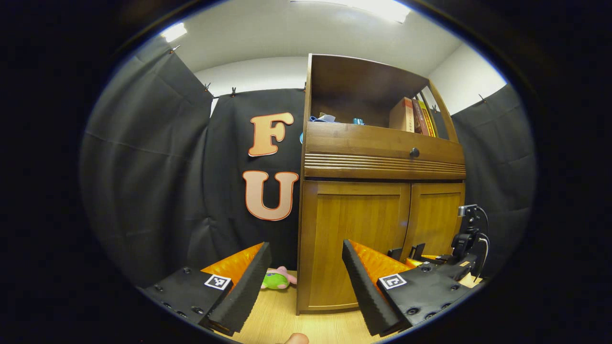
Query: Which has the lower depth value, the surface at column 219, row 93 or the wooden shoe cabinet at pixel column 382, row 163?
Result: wooden shoe cabinet at pixel column 382, row 163
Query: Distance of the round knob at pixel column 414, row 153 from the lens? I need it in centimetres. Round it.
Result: 30
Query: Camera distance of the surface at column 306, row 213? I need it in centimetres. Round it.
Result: 32
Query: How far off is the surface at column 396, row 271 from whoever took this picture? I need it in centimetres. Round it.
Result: 7
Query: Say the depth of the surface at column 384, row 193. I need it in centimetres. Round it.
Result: 32
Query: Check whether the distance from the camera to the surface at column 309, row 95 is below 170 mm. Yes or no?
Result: No.
